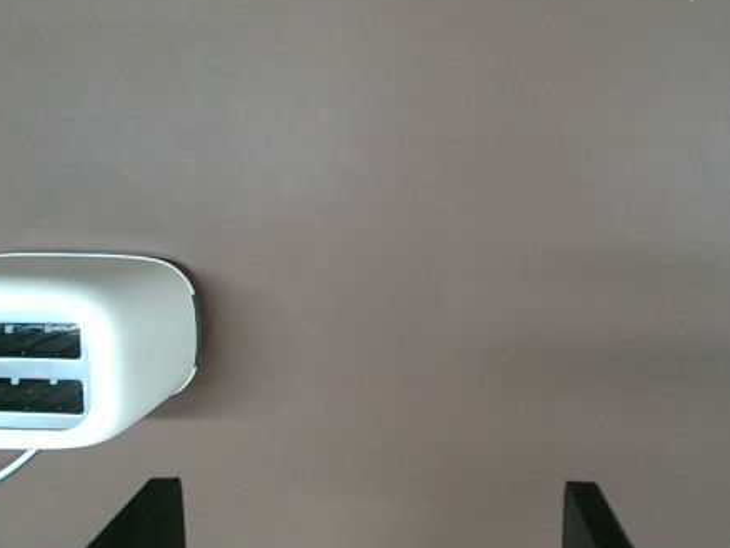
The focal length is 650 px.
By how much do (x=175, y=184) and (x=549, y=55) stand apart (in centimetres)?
36.3

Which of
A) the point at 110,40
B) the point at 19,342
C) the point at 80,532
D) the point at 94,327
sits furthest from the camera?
the point at 80,532

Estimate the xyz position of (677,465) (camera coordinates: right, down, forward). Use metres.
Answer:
(0.306, 0.188, 0.607)

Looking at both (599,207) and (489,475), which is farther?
(489,475)

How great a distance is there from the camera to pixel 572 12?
22.15 inches

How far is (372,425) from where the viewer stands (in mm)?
632

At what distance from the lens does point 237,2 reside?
590mm

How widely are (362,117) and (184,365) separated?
28.0cm

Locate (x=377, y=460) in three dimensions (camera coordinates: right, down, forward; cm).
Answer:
(1.3, 18.4, 63.6)

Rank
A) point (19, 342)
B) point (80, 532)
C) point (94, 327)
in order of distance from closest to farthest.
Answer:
point (94, 327) < point (19, 342) < point (80, 532)

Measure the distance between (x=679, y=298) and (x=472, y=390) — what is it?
21.4cm

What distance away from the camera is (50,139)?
624mm

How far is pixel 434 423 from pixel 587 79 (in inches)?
13.91

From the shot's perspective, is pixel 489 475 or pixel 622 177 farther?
pixel 489 475

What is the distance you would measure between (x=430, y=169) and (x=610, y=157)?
16.5 cm

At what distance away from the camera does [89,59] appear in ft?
2.003

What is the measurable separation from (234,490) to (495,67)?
1.575ft

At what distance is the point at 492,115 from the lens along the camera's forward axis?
581mm

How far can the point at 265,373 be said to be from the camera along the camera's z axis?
635 mm

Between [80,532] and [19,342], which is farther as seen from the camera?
[80,532]

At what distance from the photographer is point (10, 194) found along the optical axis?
25.01 inches

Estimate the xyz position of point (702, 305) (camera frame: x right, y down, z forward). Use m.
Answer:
(0.319, 0.030, 0.585)

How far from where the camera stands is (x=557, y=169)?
58.2 centimetres
